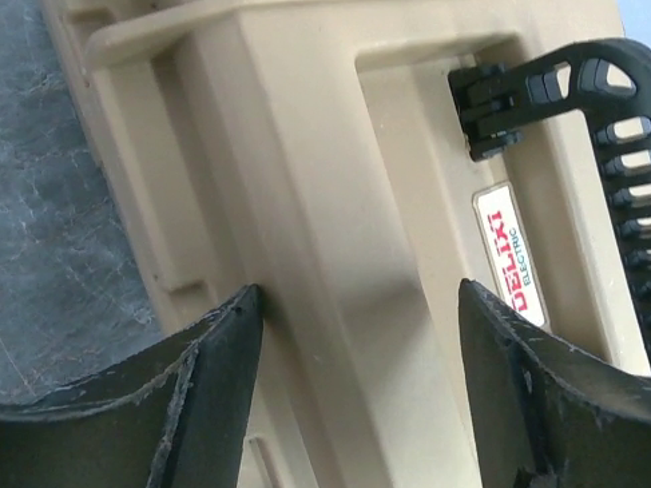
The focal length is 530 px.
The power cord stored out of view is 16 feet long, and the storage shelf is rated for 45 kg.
- closer to camera: point 646,185 or point 90,206?
- Checking point 646,185 against point 90,206, the one with less depth is point 646,185.
- Which lies at the greater depth: point 512,173 or the ribbed black carry handle located at 626,199?
- Between point 512,173 and the ribbed black carry handle located at 626,199, the greater distance from the camera belongs to point 512,173.
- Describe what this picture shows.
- Two dark gripper fingers are in front of a beige plastic case with a black handle and a small red and white label, resting near a dark grey mottled surface.
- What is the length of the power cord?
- 16 feet.
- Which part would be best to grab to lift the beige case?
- The black handle.
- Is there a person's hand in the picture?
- No, there is no hand in view.
